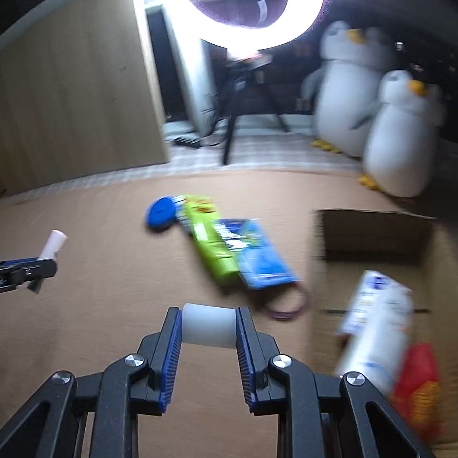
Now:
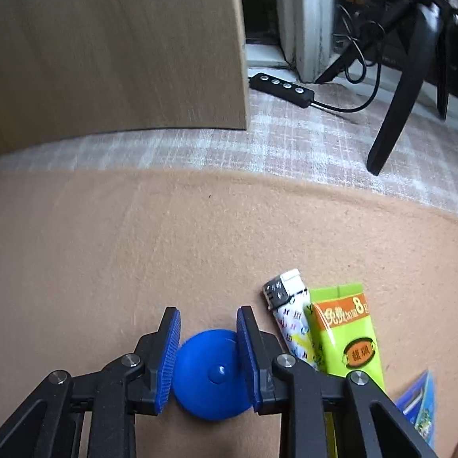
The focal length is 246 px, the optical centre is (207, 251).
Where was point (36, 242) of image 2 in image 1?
[68, 217]
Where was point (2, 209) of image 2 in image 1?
[38, 212]
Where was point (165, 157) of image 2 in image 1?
[133, 177]
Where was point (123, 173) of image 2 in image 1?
[114, 185]
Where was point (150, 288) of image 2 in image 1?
[127, 216]
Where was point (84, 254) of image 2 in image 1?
[97, 214]
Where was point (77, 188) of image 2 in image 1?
[91, 194]
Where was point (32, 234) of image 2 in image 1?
[65, 215]
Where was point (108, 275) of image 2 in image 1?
[108, 217]
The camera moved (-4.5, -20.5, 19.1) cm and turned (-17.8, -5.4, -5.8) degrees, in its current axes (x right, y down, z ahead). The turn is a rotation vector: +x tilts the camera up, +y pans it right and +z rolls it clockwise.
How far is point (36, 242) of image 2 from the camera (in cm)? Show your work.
Match in image 1: (68, 217)
Lens distortion: too large to triangulate
Depth by eye ≈ 19.8 cm
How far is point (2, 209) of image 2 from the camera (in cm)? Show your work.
Match in image 1: (38, 212)
Lens distortion: too large to triangulate
Depth by eye ≈ 24.0 cm
